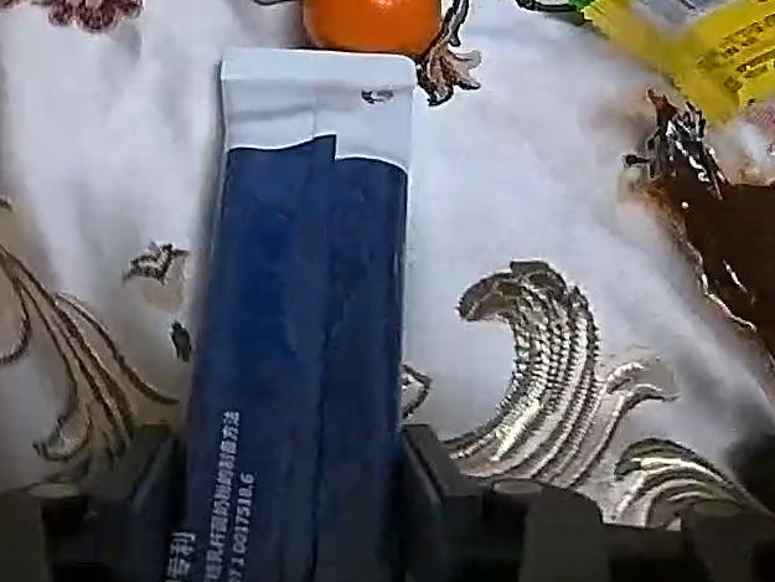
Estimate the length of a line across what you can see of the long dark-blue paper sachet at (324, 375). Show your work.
Actual span ≈ 3.4 cm
Opposite edges: (193, 373), (398, 377)
Span in the image = √((398 − 193)² + (377 − 373)²) = 205 px
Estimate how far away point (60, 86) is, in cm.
21.3
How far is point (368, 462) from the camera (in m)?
0.139
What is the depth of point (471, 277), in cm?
17.5
